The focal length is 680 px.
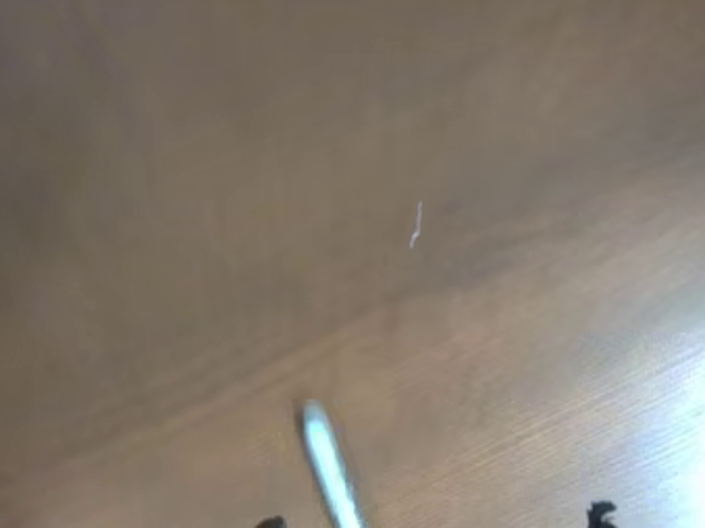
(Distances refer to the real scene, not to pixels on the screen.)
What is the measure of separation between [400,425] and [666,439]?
127 millimetres

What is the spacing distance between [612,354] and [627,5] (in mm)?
161

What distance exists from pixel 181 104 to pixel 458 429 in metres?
0.196

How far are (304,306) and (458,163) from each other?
0.097m

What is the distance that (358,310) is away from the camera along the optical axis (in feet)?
1.034

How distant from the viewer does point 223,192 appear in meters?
0.321

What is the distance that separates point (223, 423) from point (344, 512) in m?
0.071

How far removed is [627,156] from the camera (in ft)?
0.990

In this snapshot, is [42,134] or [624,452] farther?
[42,134]

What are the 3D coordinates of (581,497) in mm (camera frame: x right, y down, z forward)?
(109, 112, 305)

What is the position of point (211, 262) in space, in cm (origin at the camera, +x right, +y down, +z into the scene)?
(-6.4, 0.0, 32.2)

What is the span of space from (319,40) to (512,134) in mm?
97

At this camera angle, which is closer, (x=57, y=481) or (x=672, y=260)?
(x=672, y=260)

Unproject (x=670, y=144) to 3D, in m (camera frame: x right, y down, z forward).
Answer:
(0.147, -0.056, 0.300)

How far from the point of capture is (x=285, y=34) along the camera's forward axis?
318 mm

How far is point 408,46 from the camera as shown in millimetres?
312

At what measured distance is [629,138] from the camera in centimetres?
30.2

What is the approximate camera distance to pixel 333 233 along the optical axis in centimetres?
31.6

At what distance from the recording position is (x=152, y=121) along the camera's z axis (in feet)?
1.064

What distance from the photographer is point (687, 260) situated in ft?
0.981
